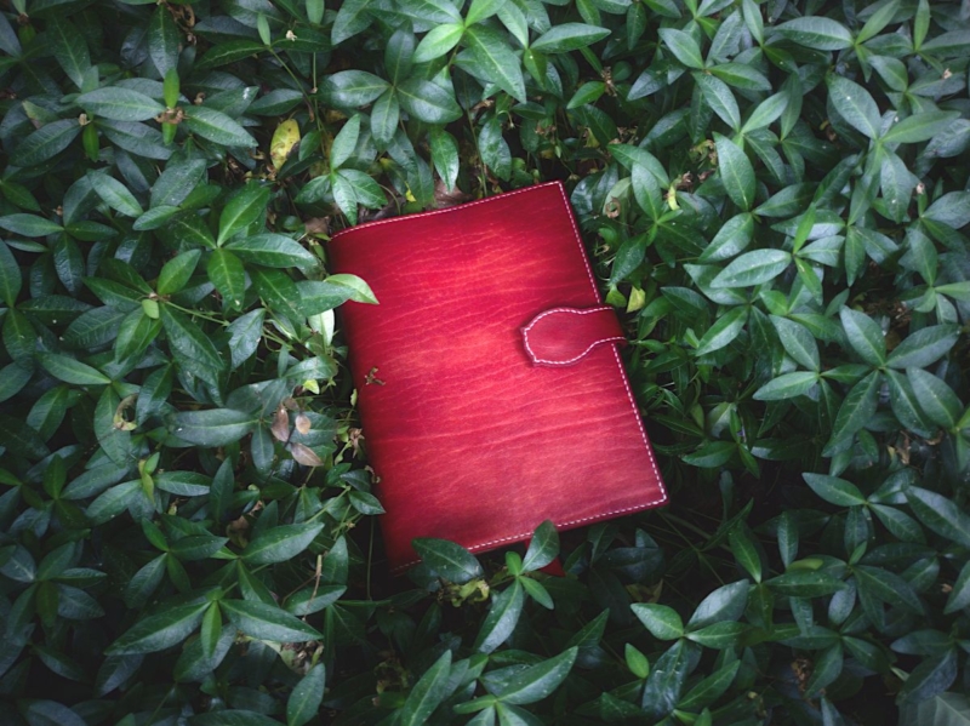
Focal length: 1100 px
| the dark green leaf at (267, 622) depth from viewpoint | 619 millimeters. |
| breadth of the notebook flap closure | 38 millimeters. |
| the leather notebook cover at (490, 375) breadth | 185 millimeters. |
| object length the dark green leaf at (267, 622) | 60 millimeters. |
